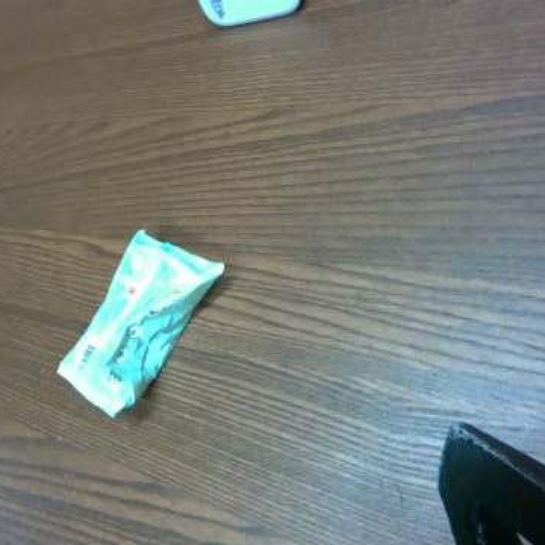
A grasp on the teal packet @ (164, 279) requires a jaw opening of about 5.6 cm.
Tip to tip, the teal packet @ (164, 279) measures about 12.4 cm.
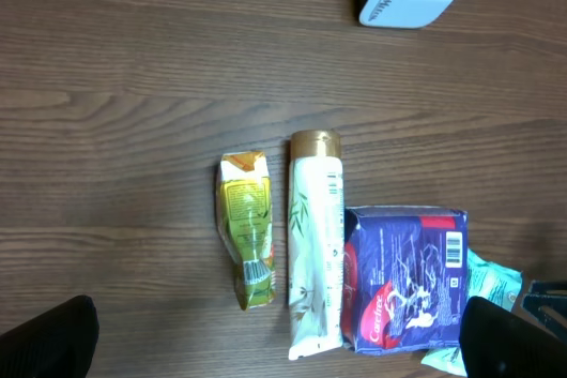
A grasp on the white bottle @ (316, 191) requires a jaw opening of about 5.0 cm.
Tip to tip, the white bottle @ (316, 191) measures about 19.8 cm.
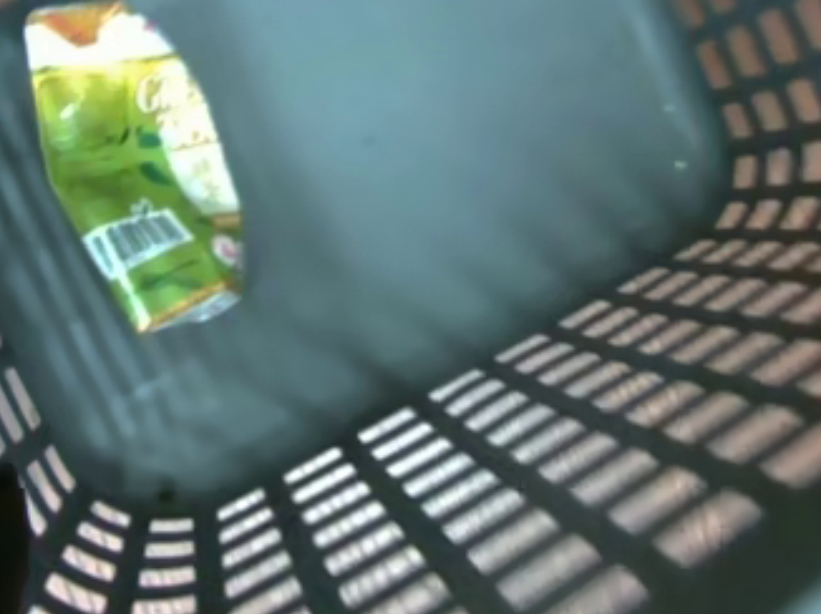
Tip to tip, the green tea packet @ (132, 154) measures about 12.7 cm.
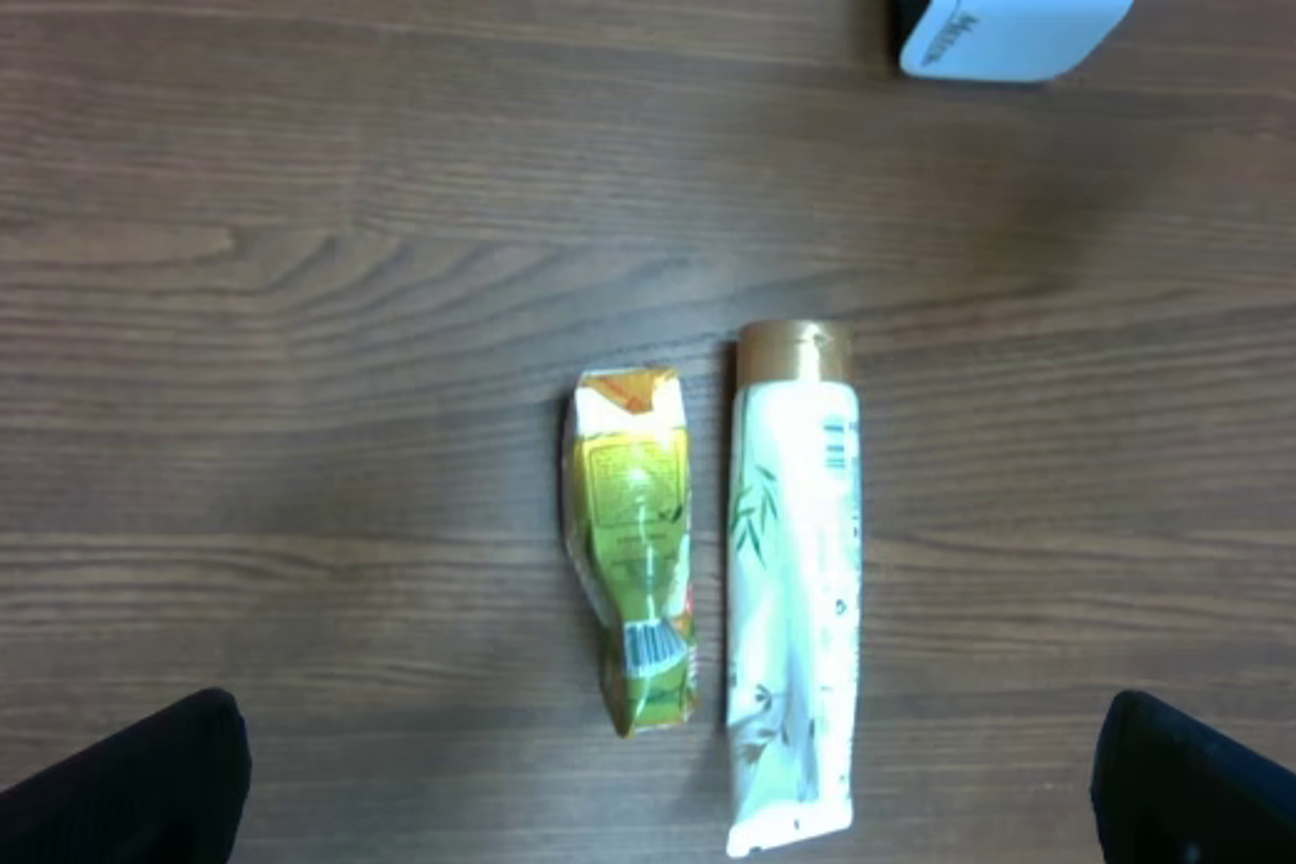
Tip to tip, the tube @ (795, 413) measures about 19.7 cm.
